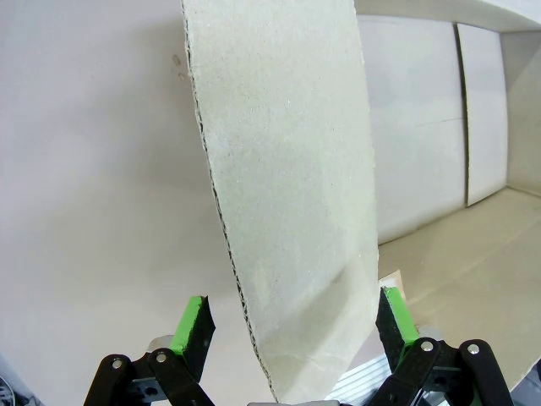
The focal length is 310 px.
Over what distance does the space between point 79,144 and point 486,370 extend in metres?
0.287

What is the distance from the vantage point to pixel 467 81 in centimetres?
30.8

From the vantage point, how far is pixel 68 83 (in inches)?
7.80

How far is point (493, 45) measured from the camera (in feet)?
1.012

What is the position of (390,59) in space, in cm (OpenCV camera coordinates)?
(12.2, -15.1, 27.2)

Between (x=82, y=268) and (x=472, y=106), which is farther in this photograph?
(x=472, y=106)

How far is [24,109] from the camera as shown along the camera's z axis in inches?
7.47

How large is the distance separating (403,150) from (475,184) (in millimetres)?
151

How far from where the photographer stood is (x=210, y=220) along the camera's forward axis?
269 millimetres

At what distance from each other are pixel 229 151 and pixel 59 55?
0.213 m

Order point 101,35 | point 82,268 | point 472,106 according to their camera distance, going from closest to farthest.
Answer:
1. point 101,35
2. point 82,268
3. point 472,106

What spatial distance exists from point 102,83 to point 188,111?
78 millimetres

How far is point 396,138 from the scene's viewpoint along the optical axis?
0.984 ft

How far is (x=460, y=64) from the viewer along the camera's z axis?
0.300 meters

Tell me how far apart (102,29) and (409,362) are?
11.29 inches

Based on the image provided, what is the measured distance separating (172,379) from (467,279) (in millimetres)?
264

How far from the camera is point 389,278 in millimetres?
221

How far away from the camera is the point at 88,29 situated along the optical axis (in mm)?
189

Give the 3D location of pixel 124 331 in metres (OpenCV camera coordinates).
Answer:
(-0.151, 0.127, 0.274)

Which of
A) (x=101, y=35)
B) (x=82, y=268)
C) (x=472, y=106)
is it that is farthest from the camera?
(x=472, y=106)

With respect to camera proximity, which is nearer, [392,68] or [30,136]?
[30,136]

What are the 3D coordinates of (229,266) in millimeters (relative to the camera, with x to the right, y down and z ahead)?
(-40, 56, 288)

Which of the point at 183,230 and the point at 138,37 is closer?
the point at 138,37
